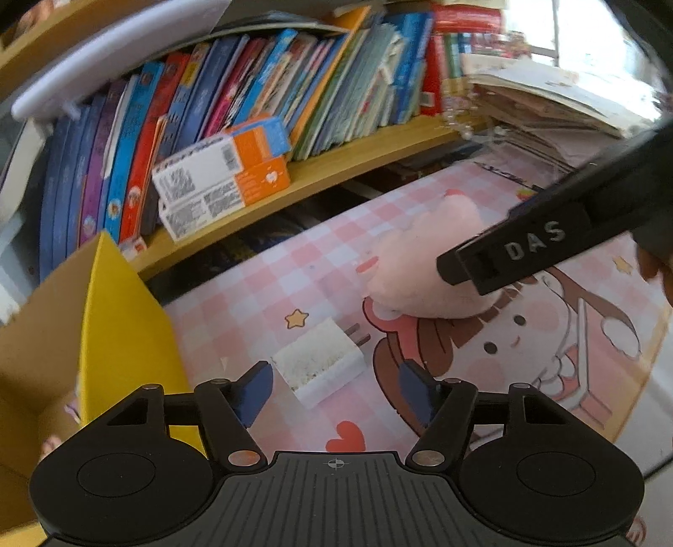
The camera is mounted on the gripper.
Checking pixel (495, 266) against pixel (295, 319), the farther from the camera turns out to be pixel (295, 319).
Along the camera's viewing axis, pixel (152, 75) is 22.9 centimeters out.
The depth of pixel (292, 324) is 25.2 centimeters.
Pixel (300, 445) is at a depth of 18.2 centimeters.
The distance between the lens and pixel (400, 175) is 49.9 centimeters.
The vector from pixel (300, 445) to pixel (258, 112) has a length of 33.9 centimeters.
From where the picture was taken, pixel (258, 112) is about 31.4 centimeters away.
